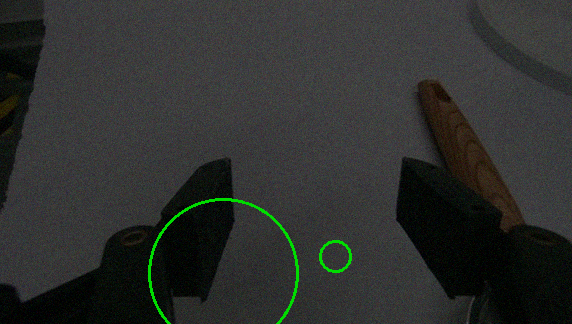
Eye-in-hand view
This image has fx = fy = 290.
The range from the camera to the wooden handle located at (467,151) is 16 cm.
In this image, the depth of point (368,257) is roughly 14 cm.
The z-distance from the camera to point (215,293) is 12 cm.
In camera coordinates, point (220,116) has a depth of 18 cm.
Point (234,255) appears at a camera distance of 13 cm.
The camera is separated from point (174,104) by 19 cm.
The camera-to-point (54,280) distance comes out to 12 cm.
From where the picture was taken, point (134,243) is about 6 cm away.
